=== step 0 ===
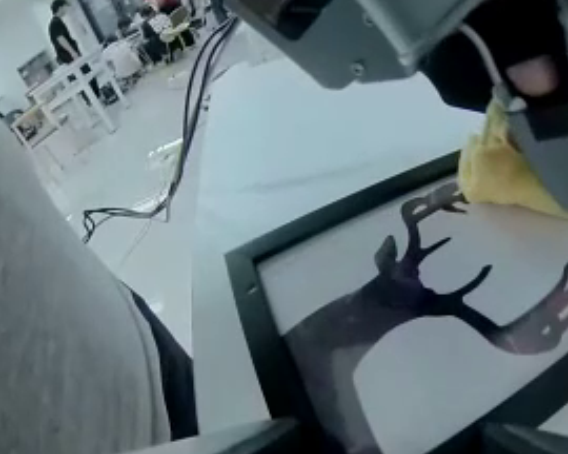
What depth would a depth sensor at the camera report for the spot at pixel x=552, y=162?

8.9 centimeters

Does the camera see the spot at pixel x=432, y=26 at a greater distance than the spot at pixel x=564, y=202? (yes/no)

no

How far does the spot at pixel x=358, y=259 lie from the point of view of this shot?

16.3 centimeters

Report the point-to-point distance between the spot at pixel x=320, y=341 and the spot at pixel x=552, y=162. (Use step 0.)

12.5 centimeters

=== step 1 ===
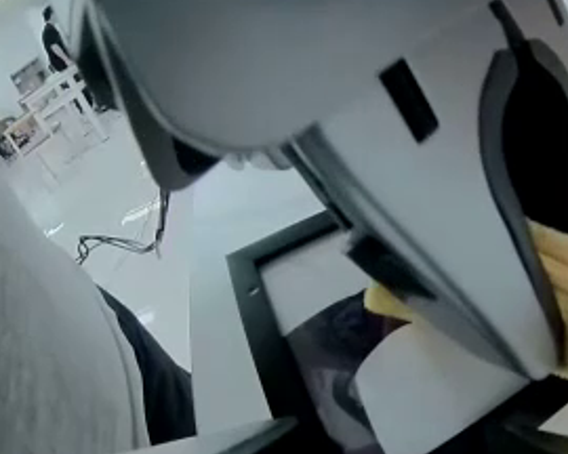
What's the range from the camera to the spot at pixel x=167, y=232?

164.6 centimeters

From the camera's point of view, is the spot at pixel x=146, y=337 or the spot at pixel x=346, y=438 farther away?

the spot at pixel x=146, y=337

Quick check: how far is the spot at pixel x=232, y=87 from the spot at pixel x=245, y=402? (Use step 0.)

41.8 centimeters

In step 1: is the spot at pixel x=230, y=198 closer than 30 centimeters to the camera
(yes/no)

yes

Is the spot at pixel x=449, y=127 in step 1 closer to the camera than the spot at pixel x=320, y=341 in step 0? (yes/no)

yes

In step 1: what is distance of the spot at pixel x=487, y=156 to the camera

5.8 centimeters

